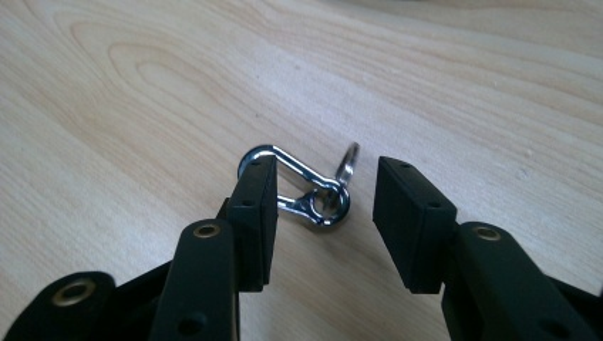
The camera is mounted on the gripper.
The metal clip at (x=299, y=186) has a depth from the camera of 129 millimeters.
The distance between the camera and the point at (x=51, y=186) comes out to 139 millimeters.
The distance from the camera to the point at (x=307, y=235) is 122 millimeters.
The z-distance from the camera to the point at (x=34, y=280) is 126 millimeters.
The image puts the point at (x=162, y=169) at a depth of 137 millimeters.
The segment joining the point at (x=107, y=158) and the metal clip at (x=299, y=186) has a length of 90 millimeters.
